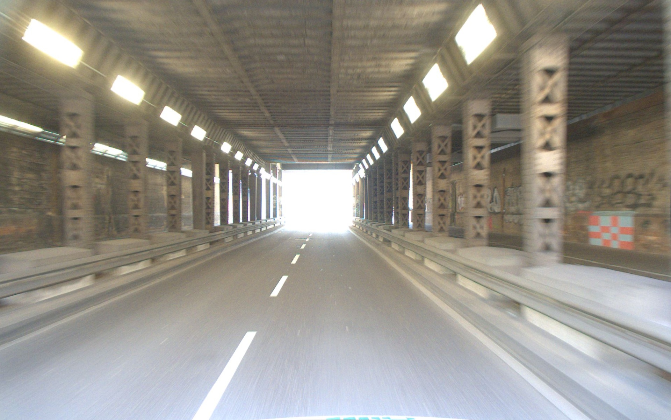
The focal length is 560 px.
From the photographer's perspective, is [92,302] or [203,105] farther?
[203,105]

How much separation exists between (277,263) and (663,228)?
1046 cm

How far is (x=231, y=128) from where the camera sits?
23272mm

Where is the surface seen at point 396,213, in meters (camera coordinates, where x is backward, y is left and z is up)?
(-23.24, -2.27, -0.26)

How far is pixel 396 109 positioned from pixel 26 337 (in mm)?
14220

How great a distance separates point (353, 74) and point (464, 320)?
787 centimetres

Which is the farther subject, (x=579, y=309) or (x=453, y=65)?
(x=453, y=65)

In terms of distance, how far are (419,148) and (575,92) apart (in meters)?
4.78

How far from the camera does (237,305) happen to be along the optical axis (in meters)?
9.00

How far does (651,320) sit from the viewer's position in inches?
173

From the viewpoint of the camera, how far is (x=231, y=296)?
32.8 ft

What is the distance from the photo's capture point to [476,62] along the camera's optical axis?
10.2 m

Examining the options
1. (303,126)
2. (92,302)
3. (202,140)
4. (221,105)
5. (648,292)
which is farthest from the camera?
(303,126)

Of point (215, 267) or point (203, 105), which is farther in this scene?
point (203, 105)

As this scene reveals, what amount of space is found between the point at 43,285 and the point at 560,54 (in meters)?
7.95

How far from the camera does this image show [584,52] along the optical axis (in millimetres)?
6826

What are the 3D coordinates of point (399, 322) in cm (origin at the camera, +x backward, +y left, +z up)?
(-769, -79, -150)

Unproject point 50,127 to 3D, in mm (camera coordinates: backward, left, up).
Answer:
(-21940, 11291, 2944)

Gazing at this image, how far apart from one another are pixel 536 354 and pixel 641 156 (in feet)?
42.6

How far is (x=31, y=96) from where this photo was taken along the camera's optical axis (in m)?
16.6

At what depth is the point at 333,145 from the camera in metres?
29.9

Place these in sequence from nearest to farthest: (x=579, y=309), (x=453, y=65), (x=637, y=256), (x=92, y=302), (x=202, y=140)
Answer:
(x=579, y=309)
(x=92, y=302)
(x=453, y=65)
(x=637, y=256)
(x=202, y=140)

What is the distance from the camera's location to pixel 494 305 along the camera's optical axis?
26.0 ft
